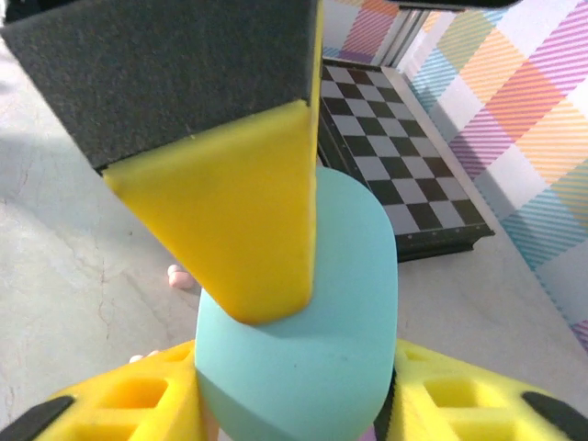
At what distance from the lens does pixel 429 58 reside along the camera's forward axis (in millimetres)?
707

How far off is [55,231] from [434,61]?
2.288 feet

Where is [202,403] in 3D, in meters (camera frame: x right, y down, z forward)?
(-0.018, 0.037, 0.073)

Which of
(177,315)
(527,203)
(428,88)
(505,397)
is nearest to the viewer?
(505,397)

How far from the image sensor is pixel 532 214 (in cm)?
54.0

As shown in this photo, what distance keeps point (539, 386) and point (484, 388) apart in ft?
1.475

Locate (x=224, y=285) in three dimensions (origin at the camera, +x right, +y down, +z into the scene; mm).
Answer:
(-12, 11, 65)

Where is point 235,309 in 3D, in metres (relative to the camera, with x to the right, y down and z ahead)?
(-0.010, 0.017, 0.069)

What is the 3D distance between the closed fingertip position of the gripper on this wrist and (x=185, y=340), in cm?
24.6

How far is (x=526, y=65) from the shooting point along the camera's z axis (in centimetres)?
54.3

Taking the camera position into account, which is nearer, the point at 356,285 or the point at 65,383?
the point at 356,285

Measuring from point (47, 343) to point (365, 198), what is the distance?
30.1cm

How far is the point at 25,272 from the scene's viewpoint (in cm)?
30.0

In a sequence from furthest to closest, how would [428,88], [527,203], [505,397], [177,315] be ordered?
1. [428,88]
2. [527,203]
3. [177,315]
4. [505,397]

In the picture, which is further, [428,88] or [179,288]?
[428,88]

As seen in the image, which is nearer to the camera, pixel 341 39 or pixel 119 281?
pixel 119 281

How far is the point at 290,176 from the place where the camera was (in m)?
0.053

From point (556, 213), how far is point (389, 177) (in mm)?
261

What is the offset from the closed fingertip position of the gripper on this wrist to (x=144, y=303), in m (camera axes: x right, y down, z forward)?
(-0.129, 0.037, 0.224)

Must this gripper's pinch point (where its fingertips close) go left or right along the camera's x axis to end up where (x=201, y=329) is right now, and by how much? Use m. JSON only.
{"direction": "left", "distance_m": 0.019}

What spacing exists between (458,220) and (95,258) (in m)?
0.419

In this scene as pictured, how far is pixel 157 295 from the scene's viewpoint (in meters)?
0.325

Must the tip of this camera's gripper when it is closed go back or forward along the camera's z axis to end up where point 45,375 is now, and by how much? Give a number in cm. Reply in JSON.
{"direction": "forward", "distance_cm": 17.2}

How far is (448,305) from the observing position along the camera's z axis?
43.0cm

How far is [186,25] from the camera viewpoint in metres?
0.048

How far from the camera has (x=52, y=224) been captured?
33.0 centimetres
